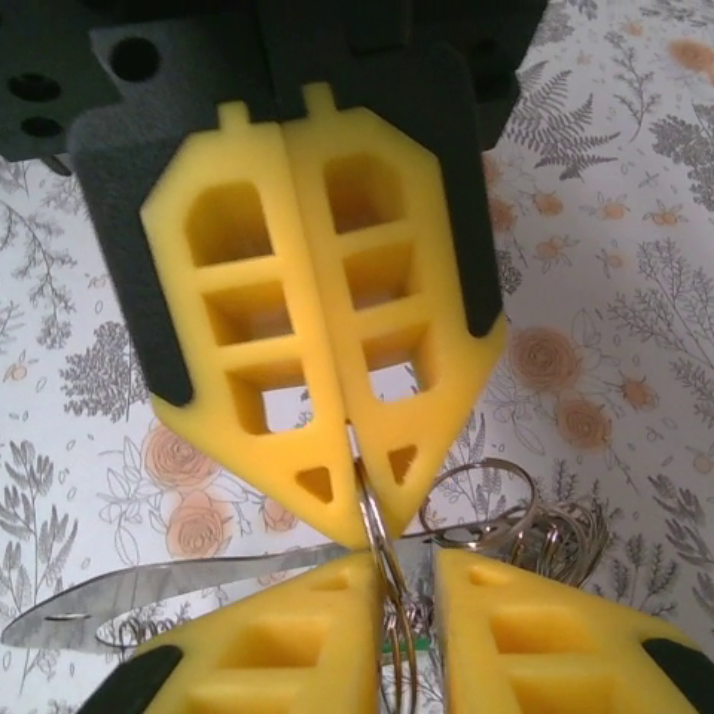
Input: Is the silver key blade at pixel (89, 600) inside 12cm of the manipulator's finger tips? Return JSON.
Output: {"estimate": false}
